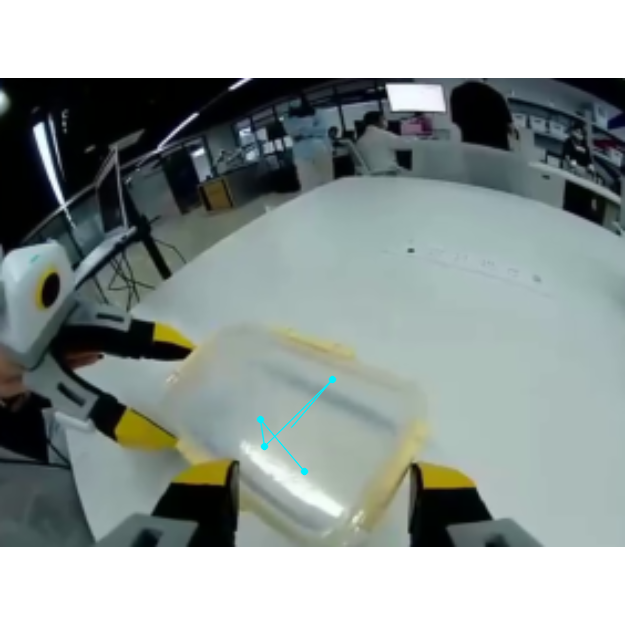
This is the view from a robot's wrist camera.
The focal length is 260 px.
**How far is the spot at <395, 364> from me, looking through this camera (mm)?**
228

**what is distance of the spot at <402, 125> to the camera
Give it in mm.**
1921

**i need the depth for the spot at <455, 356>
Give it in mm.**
218

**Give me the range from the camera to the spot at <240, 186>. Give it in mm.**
3821

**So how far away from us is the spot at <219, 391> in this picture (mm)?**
224

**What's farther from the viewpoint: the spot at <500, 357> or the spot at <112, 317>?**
spot at <500, 357>

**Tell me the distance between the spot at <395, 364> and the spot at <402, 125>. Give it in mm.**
2652

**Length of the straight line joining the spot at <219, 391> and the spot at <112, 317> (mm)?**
122

